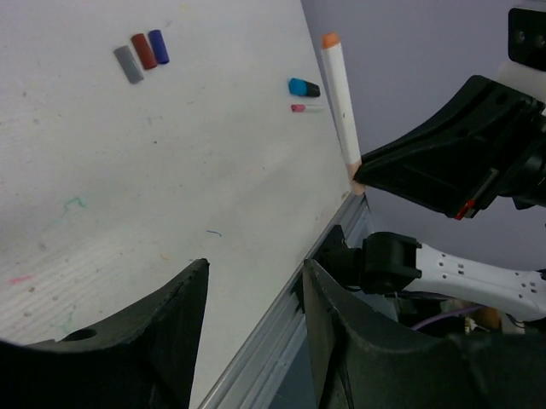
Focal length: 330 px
**From where the camera is, is the surface at x=59, y=74 the more distant one compared to the surface at x=206, y=100?**
nope

**Quick one: depth of the surface at x=523, y=180, in millimetres? Digits only.**
252

**how much deeper in the frame is the surface at x=374, y=239 than the surface at x=223, y=371
[millimetres] Digits only.**
149

